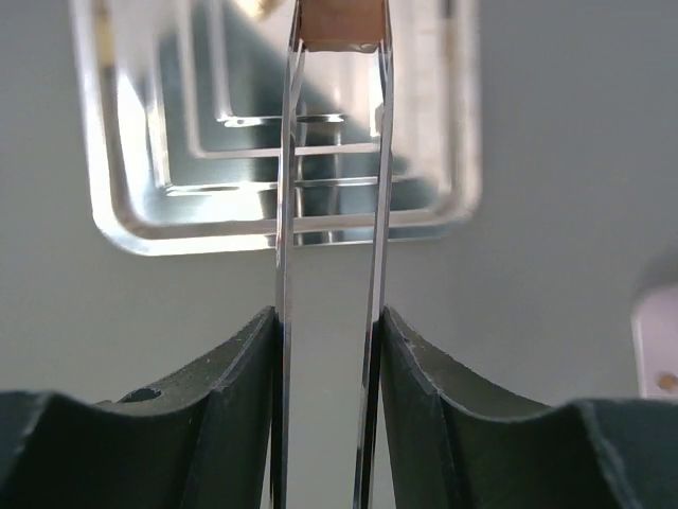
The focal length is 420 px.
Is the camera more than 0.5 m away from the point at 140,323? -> no
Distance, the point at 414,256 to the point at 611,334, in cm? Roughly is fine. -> It comes to 17 cm.
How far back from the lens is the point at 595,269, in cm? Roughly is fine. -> That's 31 cm.
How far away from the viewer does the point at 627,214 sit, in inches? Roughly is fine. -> Around 12 in.
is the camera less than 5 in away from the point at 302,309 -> no
